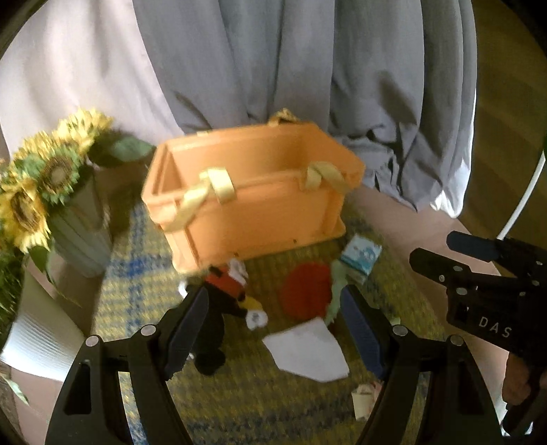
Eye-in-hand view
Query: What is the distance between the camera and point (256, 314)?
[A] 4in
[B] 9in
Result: B
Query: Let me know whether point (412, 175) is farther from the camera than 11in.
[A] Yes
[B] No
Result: A
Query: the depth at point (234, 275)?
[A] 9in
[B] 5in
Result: A
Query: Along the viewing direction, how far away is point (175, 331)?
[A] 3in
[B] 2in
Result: A
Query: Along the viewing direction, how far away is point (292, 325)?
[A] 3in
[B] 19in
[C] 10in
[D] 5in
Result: C
